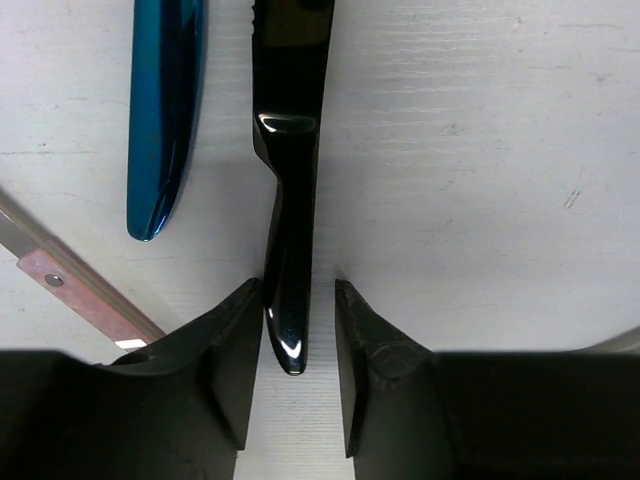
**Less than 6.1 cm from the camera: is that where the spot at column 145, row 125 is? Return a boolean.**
False

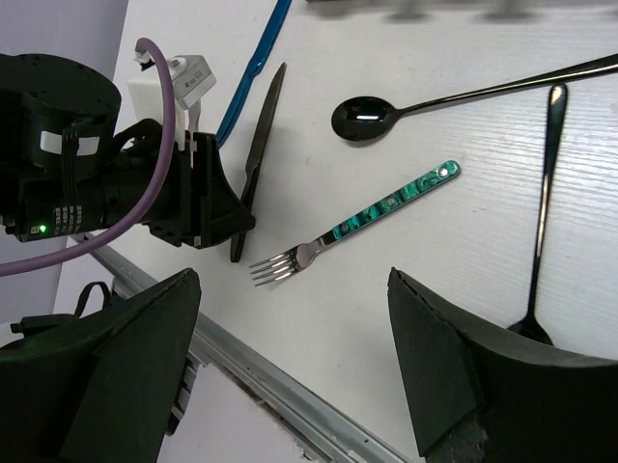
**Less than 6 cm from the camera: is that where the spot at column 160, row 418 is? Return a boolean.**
False

